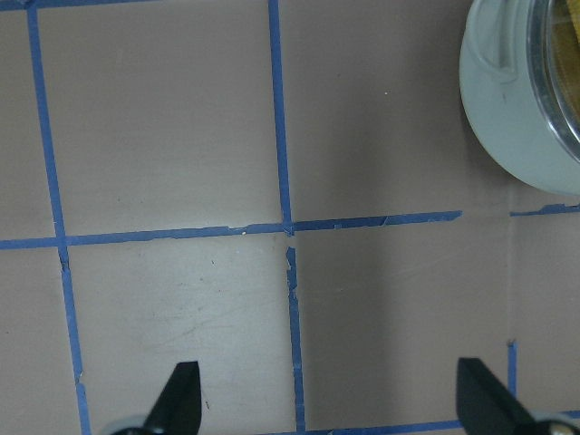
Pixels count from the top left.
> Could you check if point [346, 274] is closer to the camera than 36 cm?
No.
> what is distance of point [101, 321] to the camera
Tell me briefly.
Point [101, 321] lies at roughly 45.6 cm from the camera.
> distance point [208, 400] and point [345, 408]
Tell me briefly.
A straight line from point [208, 400] to point [345, 408] would be 15.4 cm long.
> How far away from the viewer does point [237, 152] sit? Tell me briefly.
From the lens, point [237, 152] is about 43.5 cm away.
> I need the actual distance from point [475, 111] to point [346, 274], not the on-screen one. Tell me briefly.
A straight line from point [475, 111] to point [346, 274] would be 20.5 cm long.
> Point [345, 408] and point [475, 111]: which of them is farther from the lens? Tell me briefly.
Given point [345, 408] and point [475, 111], the farther one from the lens is point [345, 408].
